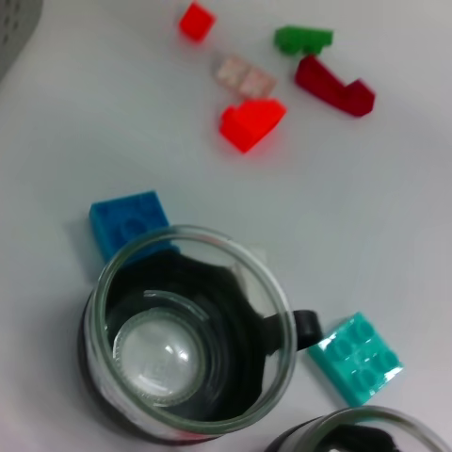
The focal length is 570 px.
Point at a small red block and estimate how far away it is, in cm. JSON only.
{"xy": [247, 122], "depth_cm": 29.5}
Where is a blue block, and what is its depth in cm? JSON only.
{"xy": [358, 362], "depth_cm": 25.3}
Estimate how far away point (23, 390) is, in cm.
21.7
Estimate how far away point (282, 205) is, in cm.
29.3
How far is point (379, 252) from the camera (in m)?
0.297
